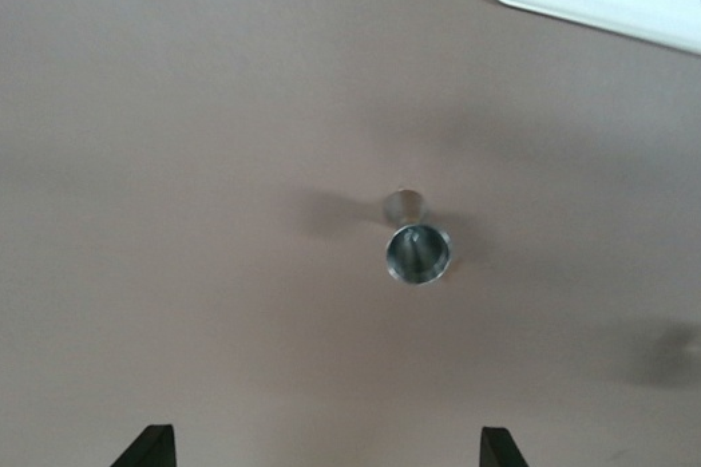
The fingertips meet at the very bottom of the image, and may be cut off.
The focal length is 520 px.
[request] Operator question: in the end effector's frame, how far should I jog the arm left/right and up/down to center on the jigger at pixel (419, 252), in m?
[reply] Right 0.054 m, up 0.049 m.
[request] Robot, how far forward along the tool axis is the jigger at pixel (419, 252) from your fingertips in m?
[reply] 0.230 m.
